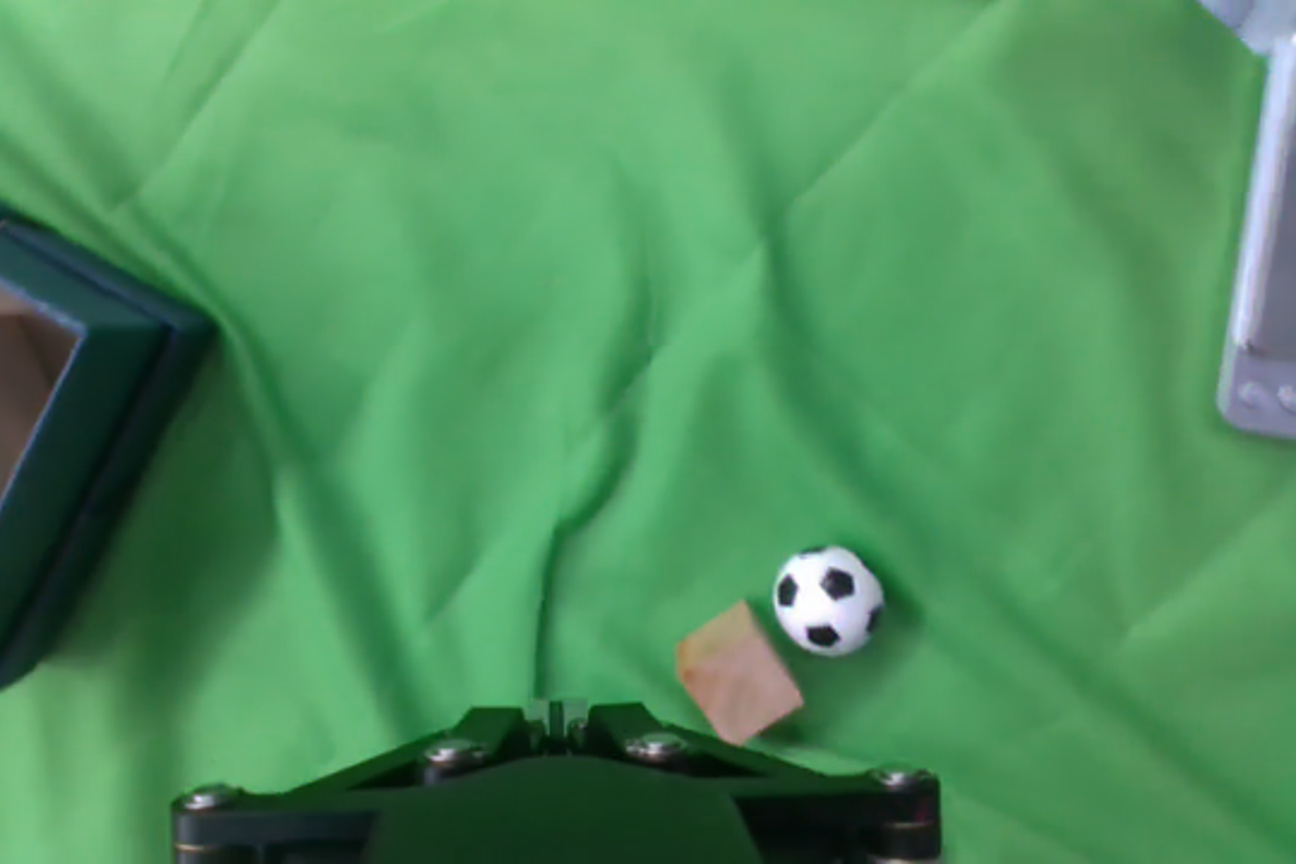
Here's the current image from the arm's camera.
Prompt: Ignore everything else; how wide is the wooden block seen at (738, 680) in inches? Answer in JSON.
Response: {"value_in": 1.2}

